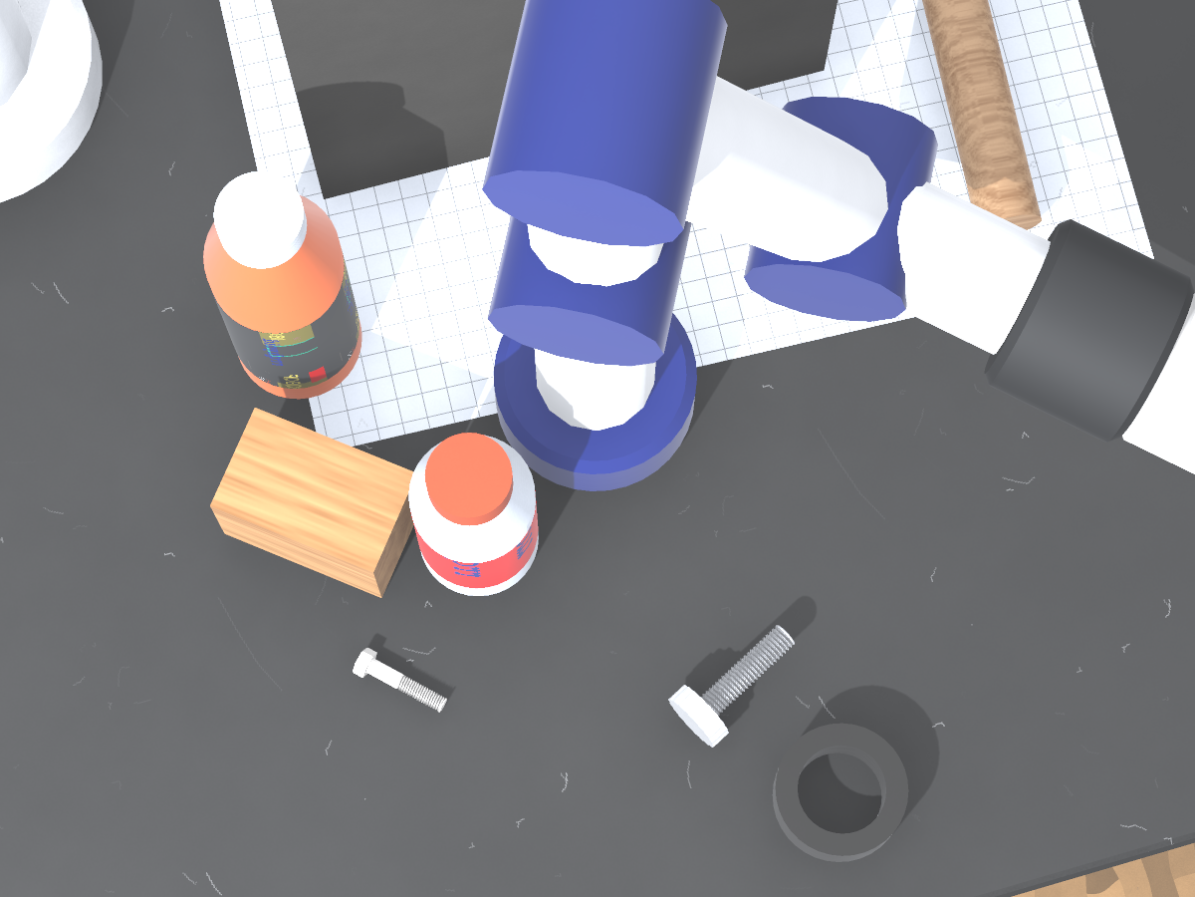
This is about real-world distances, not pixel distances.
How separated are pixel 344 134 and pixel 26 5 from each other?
141mm

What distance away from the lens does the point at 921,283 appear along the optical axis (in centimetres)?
108.8

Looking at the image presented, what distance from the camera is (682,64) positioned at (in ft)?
2.852

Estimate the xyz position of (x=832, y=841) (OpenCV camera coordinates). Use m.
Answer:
(0.084, 0.141, 1.137)

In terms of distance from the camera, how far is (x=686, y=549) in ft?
3.878

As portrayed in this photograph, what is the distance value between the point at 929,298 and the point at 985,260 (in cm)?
2.3

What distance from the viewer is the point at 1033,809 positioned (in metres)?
1.159

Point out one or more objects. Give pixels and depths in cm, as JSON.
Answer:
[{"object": "block", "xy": [316, 502], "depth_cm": 113.8}]

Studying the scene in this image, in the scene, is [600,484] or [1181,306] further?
[600,484]

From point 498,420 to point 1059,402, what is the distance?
22.3 centimetres

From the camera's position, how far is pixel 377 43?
1079 mm

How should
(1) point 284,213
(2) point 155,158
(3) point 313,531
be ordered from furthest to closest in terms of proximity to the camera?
(2) point 155,158
(3) point 313,531
(1) point 284,213

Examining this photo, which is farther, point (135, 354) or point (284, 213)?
point (135, 354)

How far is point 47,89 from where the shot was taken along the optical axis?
3.900 ft

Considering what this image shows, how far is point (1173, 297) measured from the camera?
1078 millimetres

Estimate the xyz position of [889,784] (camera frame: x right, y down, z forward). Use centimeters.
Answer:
(10.5, 12.1, 114.2)

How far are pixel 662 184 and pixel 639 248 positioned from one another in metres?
0.093

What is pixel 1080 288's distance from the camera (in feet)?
3.521
